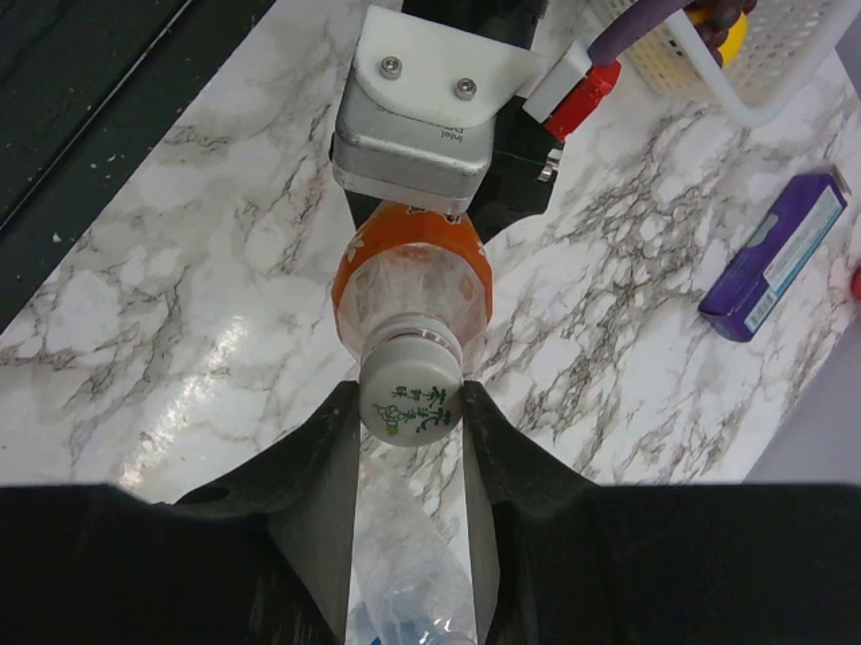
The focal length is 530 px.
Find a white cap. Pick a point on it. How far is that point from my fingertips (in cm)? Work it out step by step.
Where the fingertips would meet: at (412, 395), depth ≈ 14.9 cm
White cap: at (410, 376), depth ≈ 13.7 cm
Forward = object depth − fingertip depth = 13.7 − 14.9 = -1.2 cm
Right of the fingertips ≈ 0.0 cm
Down from the fingertips ≈ -0.6 cm
Total distance = √(forward² + right² + down²) = √((-1.2)² + 0.0² + (-0.6)²) = 1.3 cm
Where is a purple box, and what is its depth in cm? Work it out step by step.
Pixel: (809, 207)
Edges: (718, 331), (836, 170)
Size in the image = √((836 − 718)² + (331 − 170)²) = 200 px
Real size ≈ 20.3 cm
Depth = focal length × real size / size in the image = 530 × 20.3 / 200 = 53.8 cm
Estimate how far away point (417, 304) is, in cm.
16.9
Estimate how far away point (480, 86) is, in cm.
14.0
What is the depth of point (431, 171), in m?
0.139
